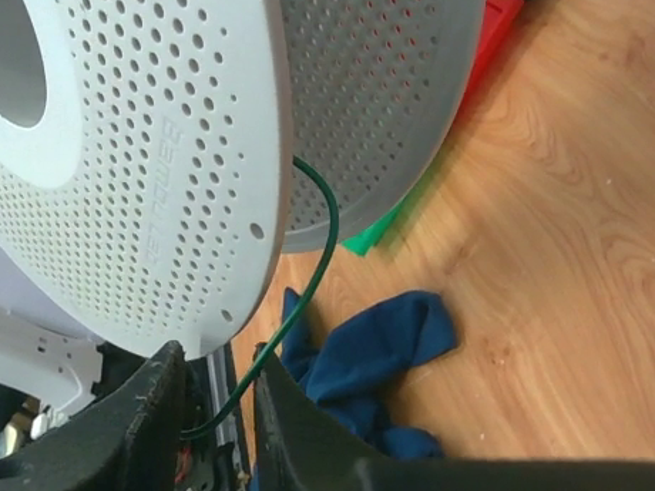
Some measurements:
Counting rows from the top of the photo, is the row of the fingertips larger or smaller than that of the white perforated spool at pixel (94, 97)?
Larger

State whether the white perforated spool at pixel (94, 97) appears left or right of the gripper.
Left

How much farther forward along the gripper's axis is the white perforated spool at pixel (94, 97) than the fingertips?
0.023 m

